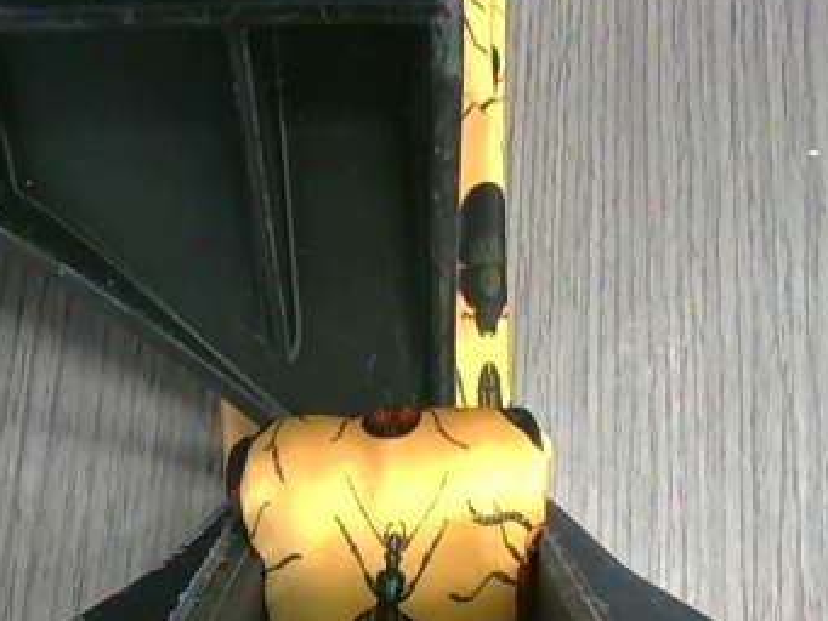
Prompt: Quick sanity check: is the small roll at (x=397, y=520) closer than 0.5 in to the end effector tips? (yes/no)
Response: No

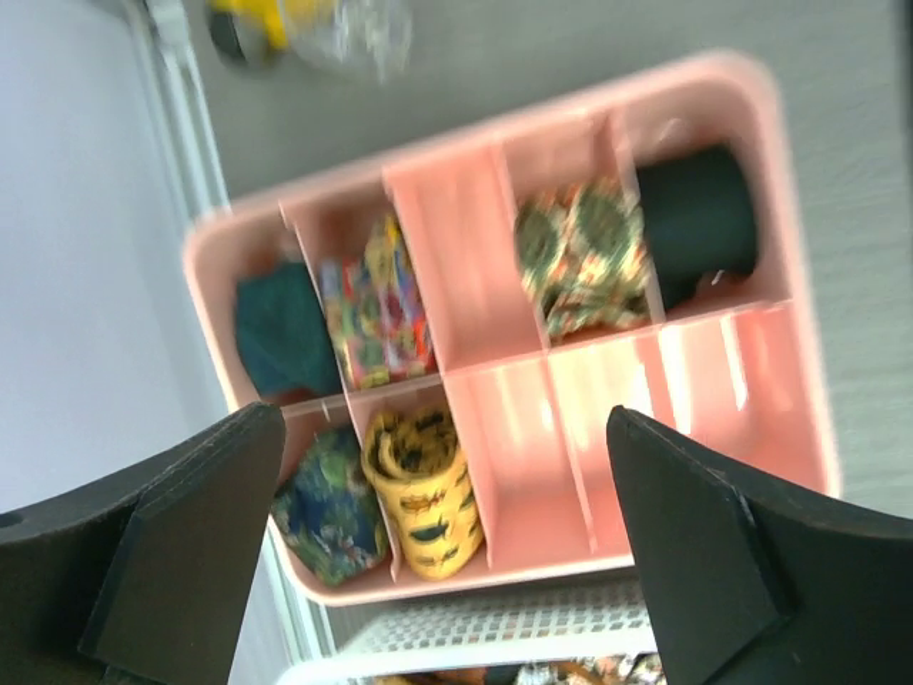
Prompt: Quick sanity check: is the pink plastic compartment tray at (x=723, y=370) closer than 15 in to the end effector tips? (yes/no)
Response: Yes

